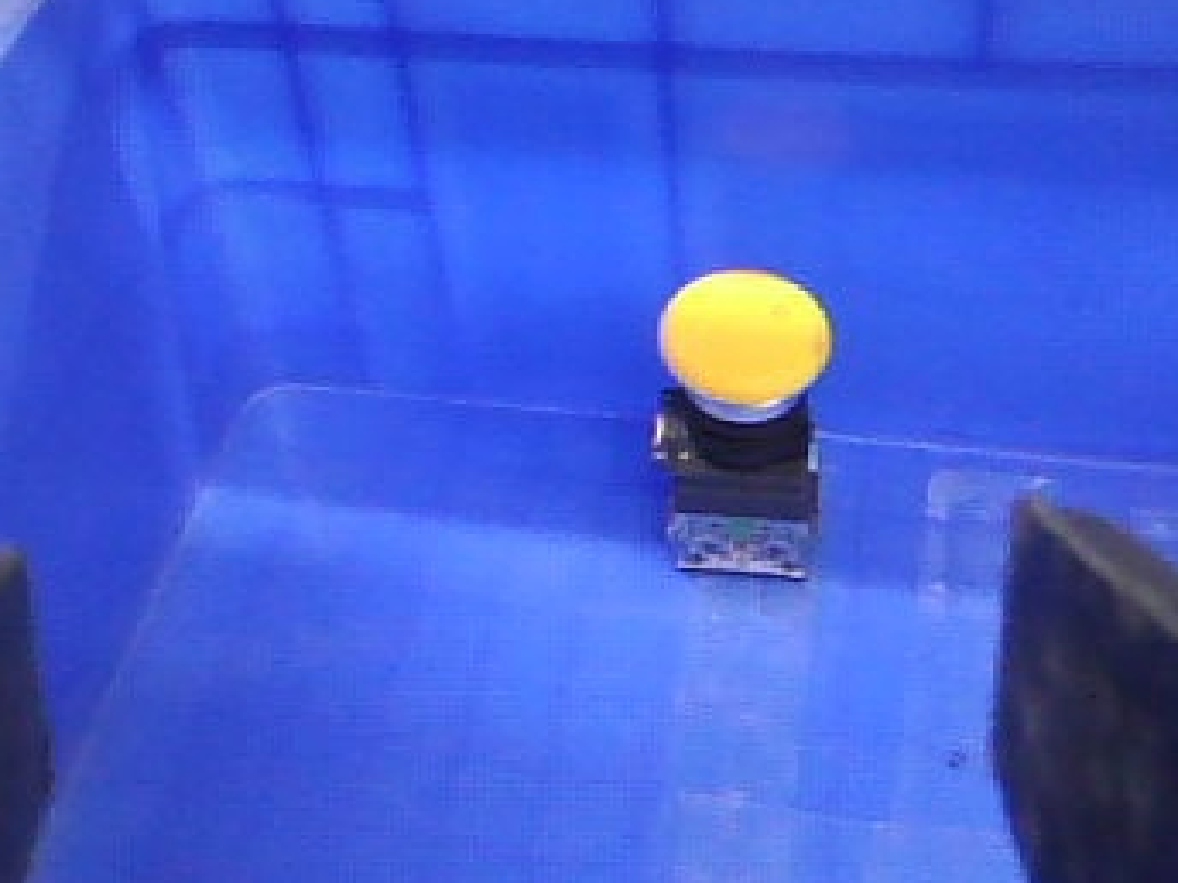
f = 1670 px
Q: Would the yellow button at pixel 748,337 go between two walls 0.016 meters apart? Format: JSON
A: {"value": false}
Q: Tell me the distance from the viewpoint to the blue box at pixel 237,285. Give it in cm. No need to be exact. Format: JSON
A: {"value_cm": 44}
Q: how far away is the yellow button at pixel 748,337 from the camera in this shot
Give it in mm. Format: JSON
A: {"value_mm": 364}
